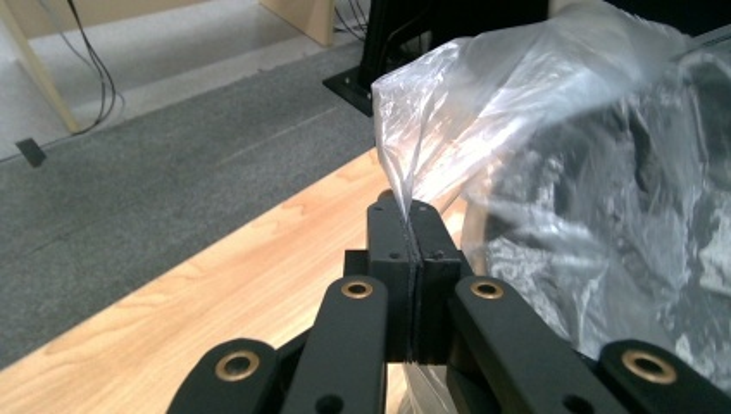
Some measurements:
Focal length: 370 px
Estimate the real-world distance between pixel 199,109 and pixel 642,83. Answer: The distance is about 1.53 m.
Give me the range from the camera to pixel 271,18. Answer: Pixel 271,18 sits about 1.98 m away.
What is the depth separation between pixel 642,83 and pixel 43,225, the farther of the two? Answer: 0.88 m behind.
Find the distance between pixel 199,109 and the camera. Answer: 1.47 m from the camera.
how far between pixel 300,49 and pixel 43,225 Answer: Close to 1.28 m.
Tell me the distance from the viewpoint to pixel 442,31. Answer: Approximately 1.52 m.
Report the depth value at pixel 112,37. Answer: I'd say 1.69 m.
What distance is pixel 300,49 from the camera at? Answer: 1.83 m from the camera.
